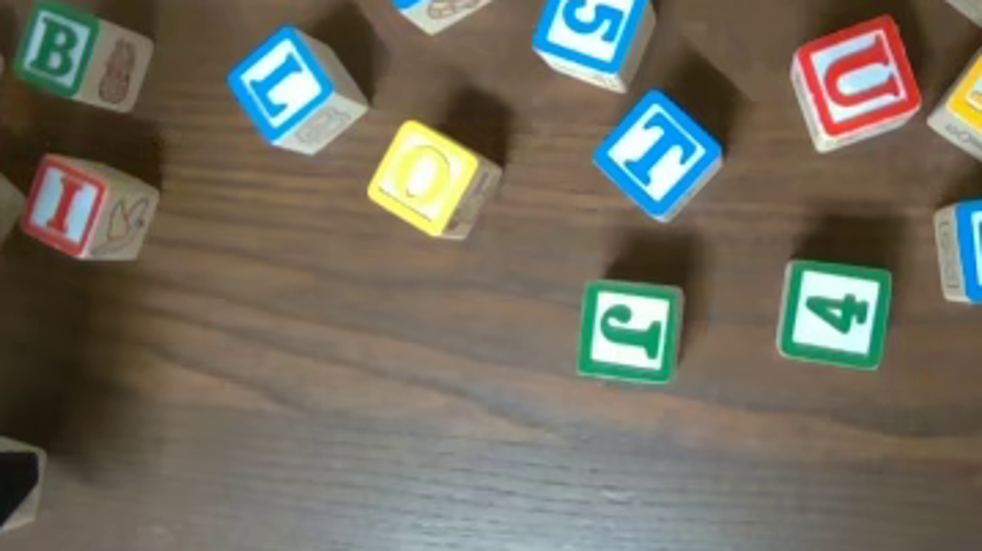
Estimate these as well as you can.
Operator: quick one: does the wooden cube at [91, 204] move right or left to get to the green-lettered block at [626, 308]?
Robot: Right.
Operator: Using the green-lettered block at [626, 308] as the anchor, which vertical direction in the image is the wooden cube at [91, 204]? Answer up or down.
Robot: Up.
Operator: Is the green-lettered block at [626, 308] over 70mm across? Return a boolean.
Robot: False
